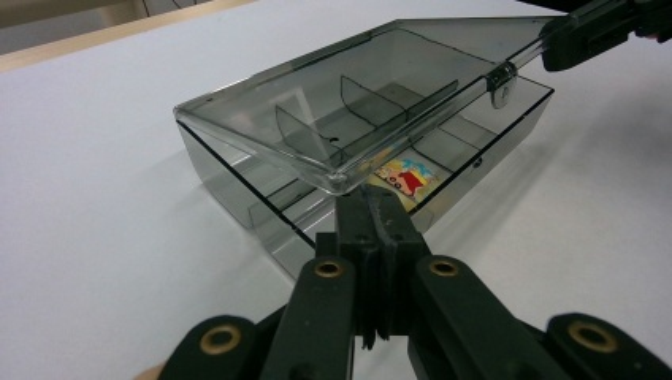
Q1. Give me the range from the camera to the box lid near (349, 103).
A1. 258 mm

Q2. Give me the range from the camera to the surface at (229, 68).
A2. 310 mm

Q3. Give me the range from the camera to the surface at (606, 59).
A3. 351 mm

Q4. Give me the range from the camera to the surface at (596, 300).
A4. 161 mm

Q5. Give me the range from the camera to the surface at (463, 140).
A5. 244 mm

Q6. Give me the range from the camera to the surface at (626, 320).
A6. 155 mm

